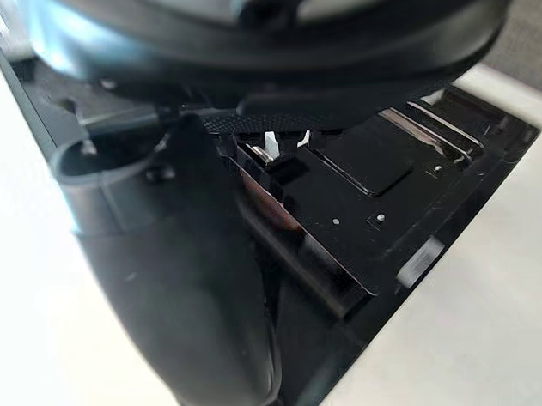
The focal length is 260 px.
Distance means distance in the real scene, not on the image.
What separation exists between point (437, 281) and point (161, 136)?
0.724 ft

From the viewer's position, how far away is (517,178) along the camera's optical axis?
0.895 ft

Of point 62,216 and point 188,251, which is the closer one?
point 188,251

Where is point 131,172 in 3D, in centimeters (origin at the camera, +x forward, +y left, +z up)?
(4.8, 2.5, 0.6)

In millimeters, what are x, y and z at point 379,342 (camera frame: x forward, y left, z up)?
(167, -71, -92)

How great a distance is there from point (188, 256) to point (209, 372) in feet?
0.109

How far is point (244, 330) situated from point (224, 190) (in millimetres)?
37

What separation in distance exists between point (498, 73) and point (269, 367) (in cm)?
57.5

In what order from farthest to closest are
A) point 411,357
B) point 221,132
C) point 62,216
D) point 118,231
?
point 62,216
point 411,357
point 221,132
point 118,231

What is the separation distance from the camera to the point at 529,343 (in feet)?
0.563

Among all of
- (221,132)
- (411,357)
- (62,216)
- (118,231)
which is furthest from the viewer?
(62,216)

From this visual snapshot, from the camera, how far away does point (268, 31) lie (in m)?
0.041

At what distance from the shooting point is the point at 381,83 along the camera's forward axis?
0.050 meters

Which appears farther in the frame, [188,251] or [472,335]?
[472,335]

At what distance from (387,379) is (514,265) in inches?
6.01

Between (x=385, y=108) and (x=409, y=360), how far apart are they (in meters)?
0.169

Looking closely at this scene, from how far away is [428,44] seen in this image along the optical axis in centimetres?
4.4

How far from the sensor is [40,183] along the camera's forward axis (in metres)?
0.215

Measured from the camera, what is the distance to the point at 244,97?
2.11 inches

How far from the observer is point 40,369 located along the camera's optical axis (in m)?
0.144

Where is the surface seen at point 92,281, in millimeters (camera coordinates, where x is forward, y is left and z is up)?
(178, 122, -53)

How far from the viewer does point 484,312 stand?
18.3 cm
